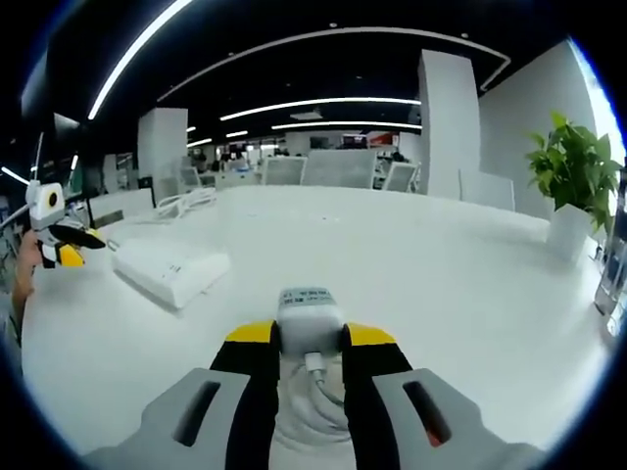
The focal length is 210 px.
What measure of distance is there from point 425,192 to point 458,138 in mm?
830

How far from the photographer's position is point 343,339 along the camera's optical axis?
3.69 inches

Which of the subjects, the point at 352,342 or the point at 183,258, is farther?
the point at 183,258

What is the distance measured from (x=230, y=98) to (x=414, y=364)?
5.185 m

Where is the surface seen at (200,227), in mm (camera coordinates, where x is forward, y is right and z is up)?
(401, -241, 14)

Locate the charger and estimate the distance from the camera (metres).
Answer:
[311,316], 0.097 metres

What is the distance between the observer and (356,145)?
4.285 meters

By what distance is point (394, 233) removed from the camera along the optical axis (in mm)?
363

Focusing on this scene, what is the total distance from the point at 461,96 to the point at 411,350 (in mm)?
2861

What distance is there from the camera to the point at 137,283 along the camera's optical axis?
189 millimetres

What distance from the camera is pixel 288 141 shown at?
458.8 cm

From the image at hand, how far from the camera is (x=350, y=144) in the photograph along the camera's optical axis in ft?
14.145

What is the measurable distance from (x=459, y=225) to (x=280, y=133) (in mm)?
4777

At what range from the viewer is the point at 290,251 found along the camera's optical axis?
0.293m

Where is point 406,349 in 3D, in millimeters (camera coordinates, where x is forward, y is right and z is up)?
(126, 70, -86)

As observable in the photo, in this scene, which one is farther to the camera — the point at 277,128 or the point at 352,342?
the point at 277,128

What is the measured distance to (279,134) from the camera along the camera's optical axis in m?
4.437

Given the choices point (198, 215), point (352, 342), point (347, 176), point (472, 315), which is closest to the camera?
point (352, 342)
